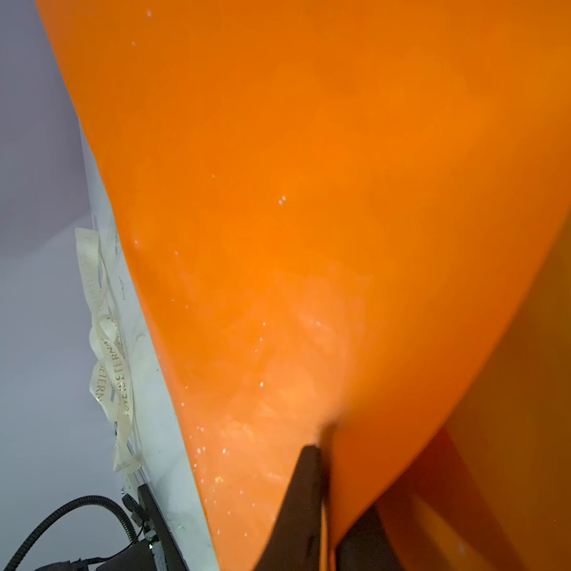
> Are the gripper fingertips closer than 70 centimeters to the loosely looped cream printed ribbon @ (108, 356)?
Yes.
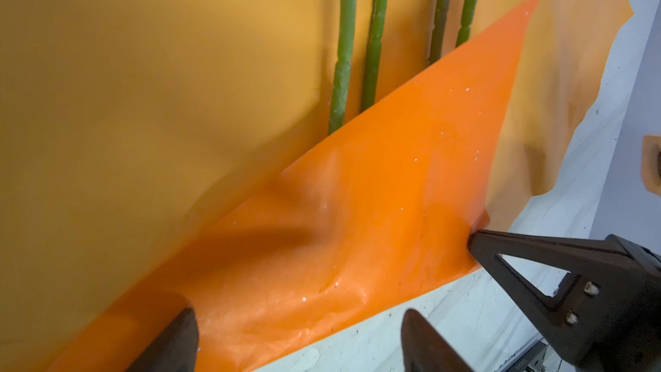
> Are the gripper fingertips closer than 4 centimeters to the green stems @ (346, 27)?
No.
